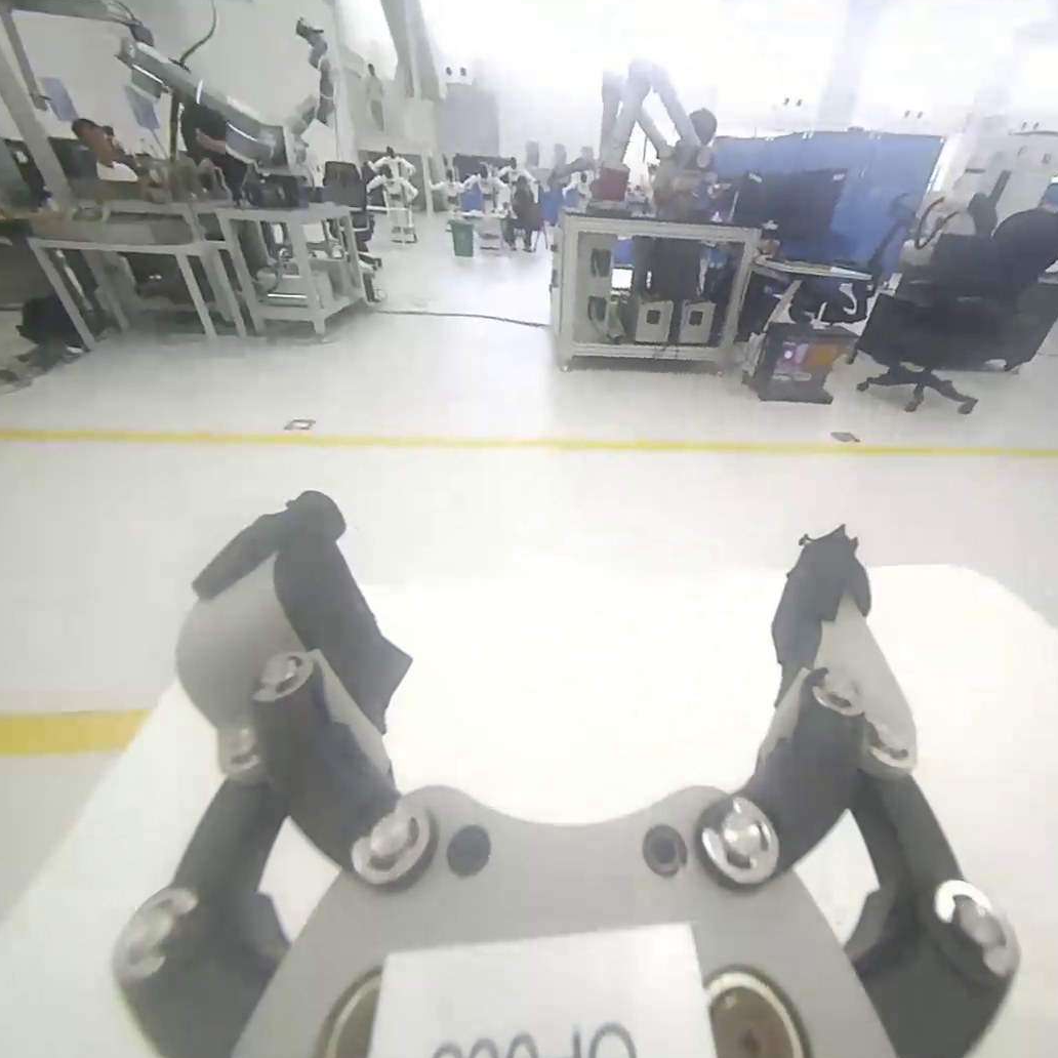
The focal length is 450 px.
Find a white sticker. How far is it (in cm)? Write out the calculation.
Location: (605, 1001)
Edges: (380, 997), (704, 997)
Apparent span = 704 − 380 = 324 px
Real span ≈ 3.4 cm
Depth = focal length × real span ÷ apparent span = 450 × 3.4 ÷ 324 = 4.7 cm
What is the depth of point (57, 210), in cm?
280.7
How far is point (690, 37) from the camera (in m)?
4.717
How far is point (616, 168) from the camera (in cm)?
295.1
